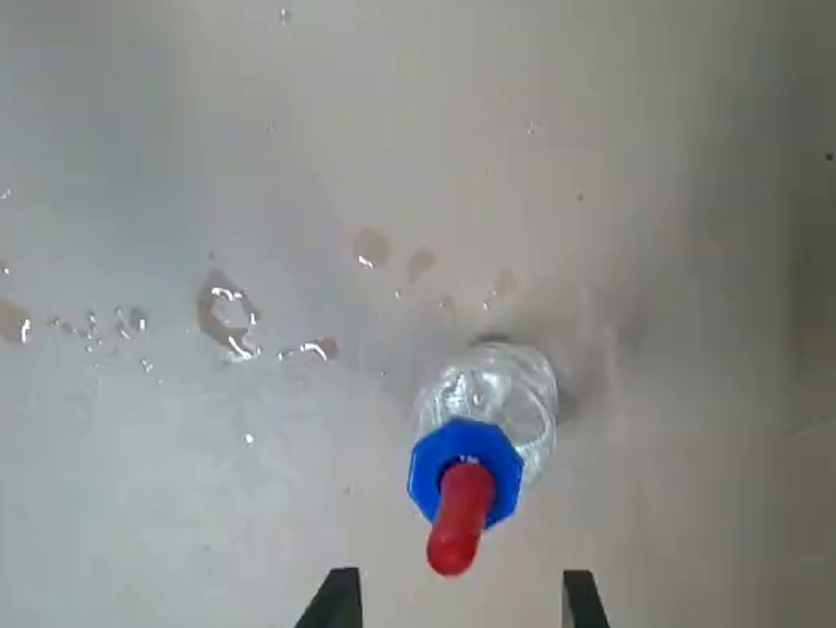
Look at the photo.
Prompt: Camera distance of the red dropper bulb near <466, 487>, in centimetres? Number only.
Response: 17.6

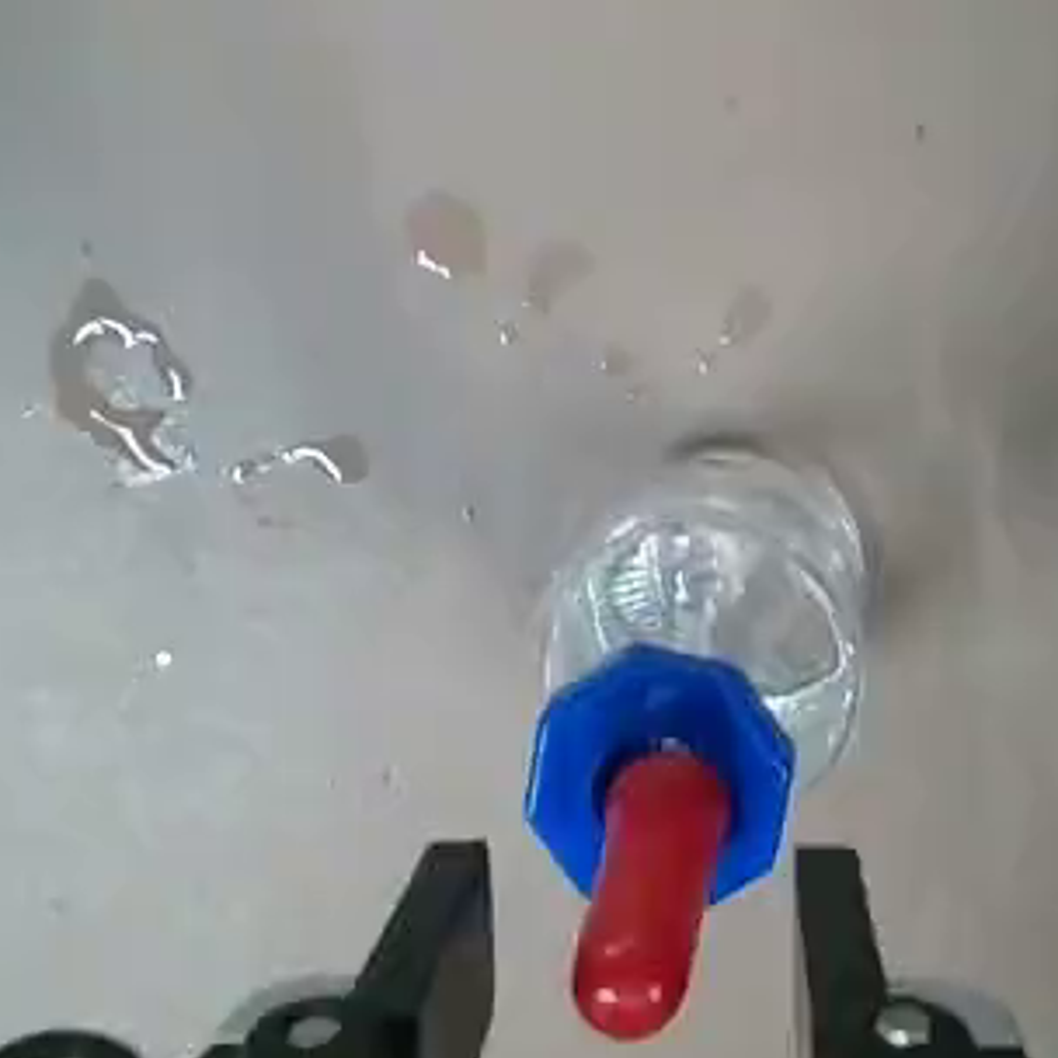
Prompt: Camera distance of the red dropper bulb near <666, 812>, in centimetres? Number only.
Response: 16.3

